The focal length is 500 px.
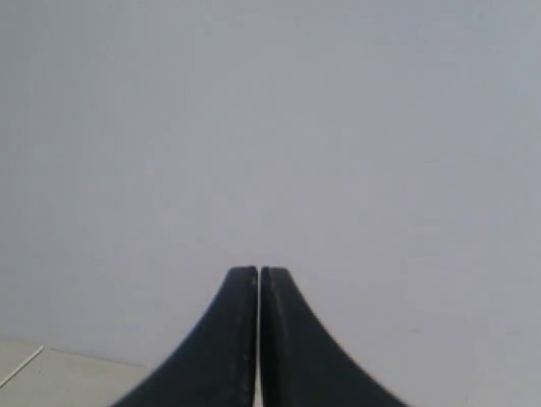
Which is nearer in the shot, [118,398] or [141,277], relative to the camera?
[118,398]

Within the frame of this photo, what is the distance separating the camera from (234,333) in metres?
0.087

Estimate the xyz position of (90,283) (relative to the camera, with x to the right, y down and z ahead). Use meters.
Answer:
(-0.256, 0.112, 0.717)

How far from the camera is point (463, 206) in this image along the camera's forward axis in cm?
62.9

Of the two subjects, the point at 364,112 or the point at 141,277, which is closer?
the point at 364,112

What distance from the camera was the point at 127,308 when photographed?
0.721 m

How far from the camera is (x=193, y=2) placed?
1.977ft

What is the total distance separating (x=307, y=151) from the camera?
631mm

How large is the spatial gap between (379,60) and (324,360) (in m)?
0.567

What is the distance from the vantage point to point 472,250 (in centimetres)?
64.4

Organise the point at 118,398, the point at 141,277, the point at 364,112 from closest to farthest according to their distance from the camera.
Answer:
the point at 364,112, the point at 118,398, the point at 141,277

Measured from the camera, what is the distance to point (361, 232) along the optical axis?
25.72 inches

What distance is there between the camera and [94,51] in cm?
63.3

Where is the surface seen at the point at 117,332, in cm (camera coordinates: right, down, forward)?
(-21.9, 18.3, 73.1)

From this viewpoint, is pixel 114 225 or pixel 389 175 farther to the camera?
pixel 114 225

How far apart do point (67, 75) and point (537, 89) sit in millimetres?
580

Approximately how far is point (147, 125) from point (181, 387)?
2.000ft

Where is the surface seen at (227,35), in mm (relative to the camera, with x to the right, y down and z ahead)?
(-53, -208, 609)

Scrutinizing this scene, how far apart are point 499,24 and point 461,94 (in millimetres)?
86

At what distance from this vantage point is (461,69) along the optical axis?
592mm

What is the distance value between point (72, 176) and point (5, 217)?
0.390 feet

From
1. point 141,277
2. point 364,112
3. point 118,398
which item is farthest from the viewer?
point 141,277

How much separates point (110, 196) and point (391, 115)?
38.5cm
